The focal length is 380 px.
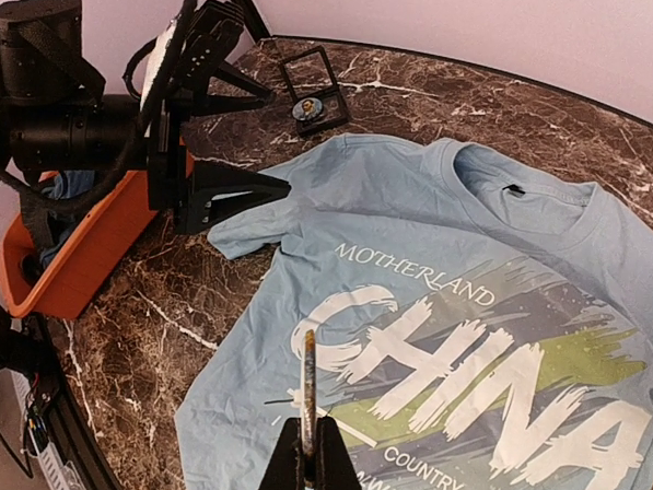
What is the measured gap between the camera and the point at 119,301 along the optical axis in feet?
1.519

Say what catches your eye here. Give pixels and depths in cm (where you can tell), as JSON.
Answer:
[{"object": "marble counter", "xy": [167, 308], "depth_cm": 42.6}, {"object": "light blue T-shirt", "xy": [407, 221]}, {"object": "brooch", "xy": [310, 376]}]

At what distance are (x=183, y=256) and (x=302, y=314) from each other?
0.645ft

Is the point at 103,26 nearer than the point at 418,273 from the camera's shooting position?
No

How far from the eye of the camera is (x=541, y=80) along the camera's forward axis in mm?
427

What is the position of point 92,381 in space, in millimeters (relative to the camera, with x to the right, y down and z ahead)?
(-310, 183, 410)

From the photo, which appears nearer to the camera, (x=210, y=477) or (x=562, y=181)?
(x=210, y=477)

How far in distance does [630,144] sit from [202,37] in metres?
0.446

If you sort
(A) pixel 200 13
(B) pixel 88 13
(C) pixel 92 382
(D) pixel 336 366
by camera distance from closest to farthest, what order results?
(A) pixel 200 13 < (D) pixel 336 366 < (C) pixel 92 382 < (B) pixel 88 13

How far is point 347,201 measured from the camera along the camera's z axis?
39.7cm

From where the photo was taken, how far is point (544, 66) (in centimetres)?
40.8

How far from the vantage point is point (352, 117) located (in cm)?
48.5

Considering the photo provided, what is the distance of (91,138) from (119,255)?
1.068ft

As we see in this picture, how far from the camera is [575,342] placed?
232mm

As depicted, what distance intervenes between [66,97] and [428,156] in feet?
1.057

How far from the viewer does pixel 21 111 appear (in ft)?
0.590

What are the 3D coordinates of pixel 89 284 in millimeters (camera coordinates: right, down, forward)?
(-336, 57, 456)

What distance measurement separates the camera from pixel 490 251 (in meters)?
0.289
